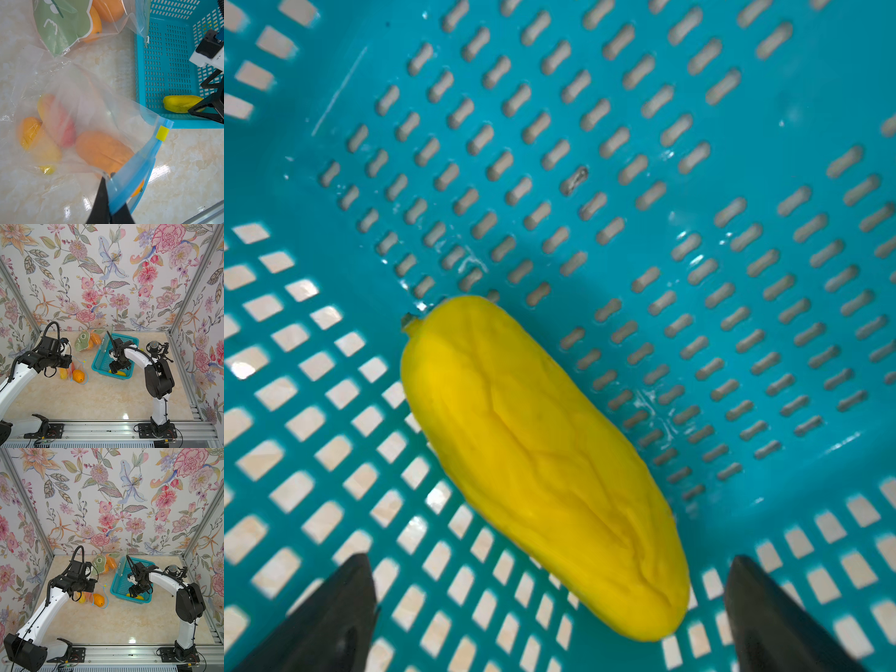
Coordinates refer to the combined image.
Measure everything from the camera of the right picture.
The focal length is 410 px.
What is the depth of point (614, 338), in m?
0.14
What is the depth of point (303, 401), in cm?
11.6
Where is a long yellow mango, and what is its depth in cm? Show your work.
Location: (539, 470)
Endpoints: (489, 522), (604, 416)
Span in the image = √((604 - 489)² + (522 - 416)²) = 156 px
Actual span ≈ 4.2 cm
Depth = focal length · actual span / span in the image = 410 · 4.2 / 156 = 11.0 cm
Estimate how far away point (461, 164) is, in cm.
12.6
